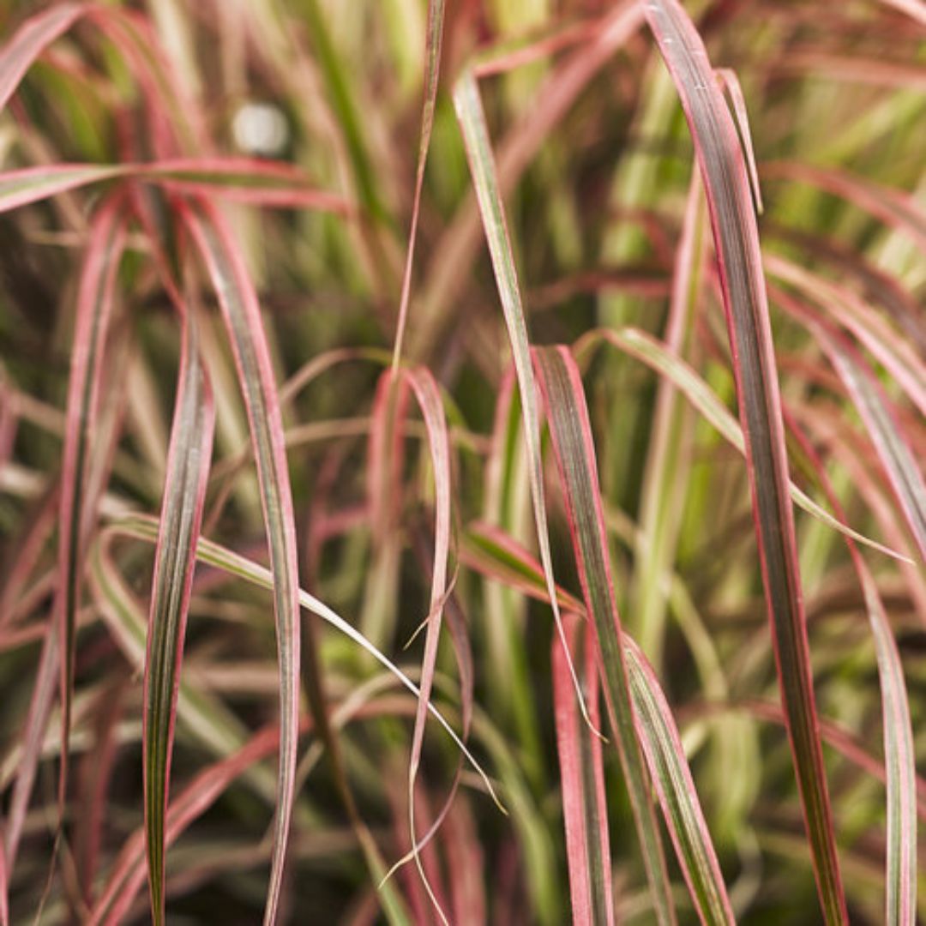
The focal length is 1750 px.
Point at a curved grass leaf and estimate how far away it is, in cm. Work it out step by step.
Position in the image: (509, 310)
Edge pixels: (467, 69), (583, 713)
Size in pixels = sqrt((583 - 467)**2 + (713 - 69)**2) = 654 px
True size ~ 21.0 cm
Depth = focal length * true size / size in pixels = 1750 * 21.0 / 654 = 56.2 cm
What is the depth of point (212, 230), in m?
0.673
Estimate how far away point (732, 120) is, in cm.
57.2
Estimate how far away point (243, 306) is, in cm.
63.5
